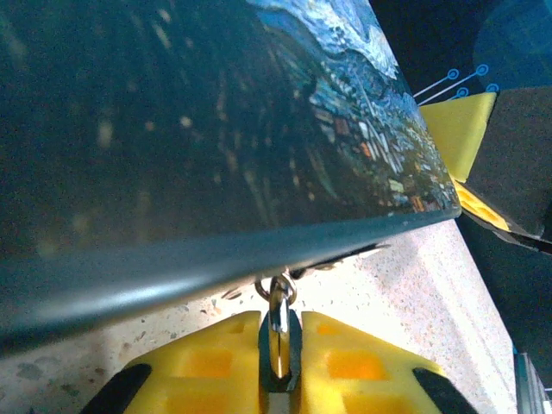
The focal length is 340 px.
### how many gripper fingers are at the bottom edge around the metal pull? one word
Two

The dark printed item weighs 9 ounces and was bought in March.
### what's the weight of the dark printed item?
It weighs 9 ounces.

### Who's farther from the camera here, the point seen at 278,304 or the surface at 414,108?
That's the surface at 414,108.

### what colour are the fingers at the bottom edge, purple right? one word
Yellow

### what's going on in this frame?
Gripper fingers are at a small metal pull on a dark item with a swirly painting-like print, above a pale speckled surface.

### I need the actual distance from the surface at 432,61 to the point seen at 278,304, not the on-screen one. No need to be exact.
Close to 65 centimeters.

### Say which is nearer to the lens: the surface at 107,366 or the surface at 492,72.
The surface at 107,366 is closer to the camera.

